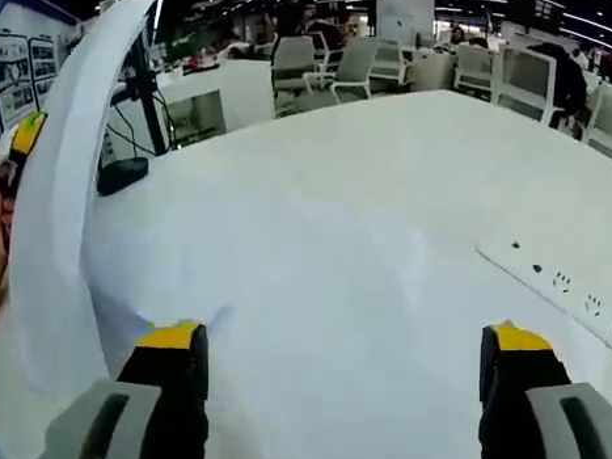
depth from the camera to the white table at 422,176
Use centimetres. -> 31.9 cm or so.
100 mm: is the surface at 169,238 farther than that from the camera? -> Yes.
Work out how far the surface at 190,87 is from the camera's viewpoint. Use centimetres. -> Its depth is about 155.1 cm.
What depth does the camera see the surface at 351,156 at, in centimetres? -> Looks like 37.5 cm.
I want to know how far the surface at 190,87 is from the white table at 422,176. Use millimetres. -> The distance is about 1772 mm.
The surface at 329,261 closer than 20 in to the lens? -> Yes.
